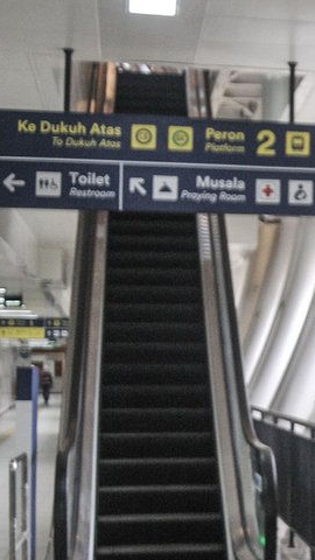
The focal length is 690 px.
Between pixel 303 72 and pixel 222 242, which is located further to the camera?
pixel 222 242

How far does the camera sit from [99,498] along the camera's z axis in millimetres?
5822

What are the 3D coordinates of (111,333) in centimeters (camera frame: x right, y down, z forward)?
(-51, 59, 763)

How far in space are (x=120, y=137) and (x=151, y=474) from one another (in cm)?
294

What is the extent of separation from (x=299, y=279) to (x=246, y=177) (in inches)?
460

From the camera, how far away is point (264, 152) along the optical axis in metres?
5.55

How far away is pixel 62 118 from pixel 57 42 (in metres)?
0.55

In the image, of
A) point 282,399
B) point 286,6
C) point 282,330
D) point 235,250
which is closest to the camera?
point 286,6

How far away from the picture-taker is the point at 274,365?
1824cm

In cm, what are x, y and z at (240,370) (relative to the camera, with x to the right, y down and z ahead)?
(81, 88, 671)

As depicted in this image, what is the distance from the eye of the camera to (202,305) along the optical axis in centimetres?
793

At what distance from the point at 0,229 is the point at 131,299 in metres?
2.62

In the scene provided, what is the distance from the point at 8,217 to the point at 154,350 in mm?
4481

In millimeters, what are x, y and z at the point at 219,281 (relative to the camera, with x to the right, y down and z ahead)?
(705, 24, 7847)

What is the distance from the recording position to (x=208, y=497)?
590cm

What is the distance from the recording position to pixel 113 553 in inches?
211

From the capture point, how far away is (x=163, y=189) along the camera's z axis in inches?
212

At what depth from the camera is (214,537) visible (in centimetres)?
565

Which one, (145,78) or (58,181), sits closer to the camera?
(58,181)

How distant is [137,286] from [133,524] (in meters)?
3.29

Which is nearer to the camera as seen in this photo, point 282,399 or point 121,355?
point 121,355

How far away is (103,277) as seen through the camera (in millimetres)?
7814

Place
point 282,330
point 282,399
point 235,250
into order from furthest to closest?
point 235,250, point 282,330, point 282,399
